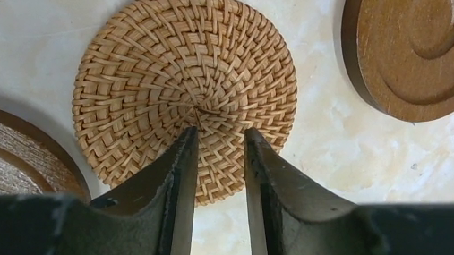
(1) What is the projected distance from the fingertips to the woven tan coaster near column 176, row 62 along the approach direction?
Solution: Around 1.9 centimeters
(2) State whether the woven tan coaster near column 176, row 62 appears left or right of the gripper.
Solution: Left
